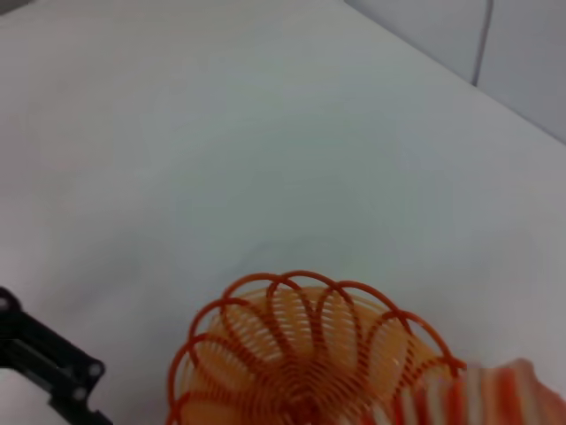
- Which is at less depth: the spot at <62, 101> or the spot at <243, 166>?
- the spot at <243, 166>
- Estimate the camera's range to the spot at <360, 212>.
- roughly 35.6 cm
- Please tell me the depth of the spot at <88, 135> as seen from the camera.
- roughly 43.0 cm
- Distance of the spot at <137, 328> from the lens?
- roughly 32.2 cm
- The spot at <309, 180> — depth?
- roughly 37.8 cm
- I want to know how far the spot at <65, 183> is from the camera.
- roughly 40.2 cm
